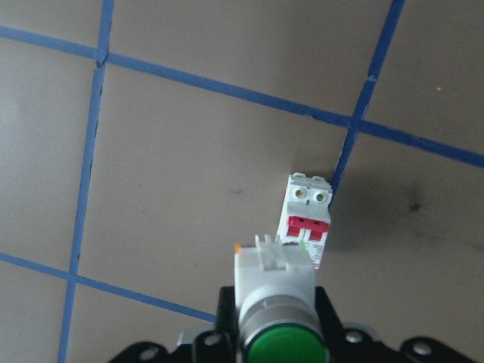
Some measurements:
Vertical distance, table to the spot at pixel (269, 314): 21.8 cm
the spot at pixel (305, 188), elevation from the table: 4.3 cm
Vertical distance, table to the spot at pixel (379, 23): 0.0 cm
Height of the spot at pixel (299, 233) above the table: 6.9 cm
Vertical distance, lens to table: 32.3 cm
